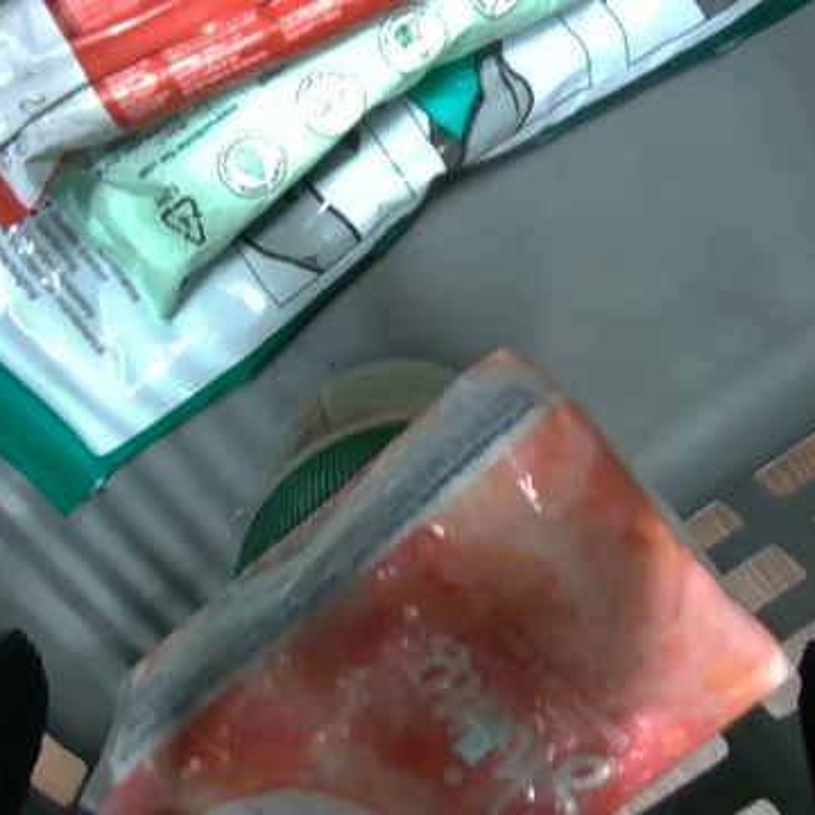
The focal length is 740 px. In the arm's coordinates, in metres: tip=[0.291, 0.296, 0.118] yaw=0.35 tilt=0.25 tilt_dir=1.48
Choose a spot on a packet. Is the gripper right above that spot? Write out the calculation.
Packet: at (478, 653)
Spot straight below the gripper: (419, 668)
Error right in the image ≈ 0.005 m
Error up in the image ≈ 0.009 m
Image right, in the arm's axes = (cos(yaw), sin(yaw)) = (cos(0.35), sin(0.35)) = (0.939, 0.343)
Image up, in the arm's axes = (-sin(yaw), cos(yaw)) = (-0.343, 0.939)
Move = error right × image right + error up × image up = 0.005 × (0.939, 0.343) + 0.009 × (-0.343, 0.939) = (0.002, 0.010) m
Goal = tip + move = (0.291, 0.296) + (0.002, 0.010) = (0.293, 0.306) m
Distance to move = √(0.002² + 0.010²) = 0.010 m
Lined up (within 0.02 m)? 0.010 < 0.02, so yes
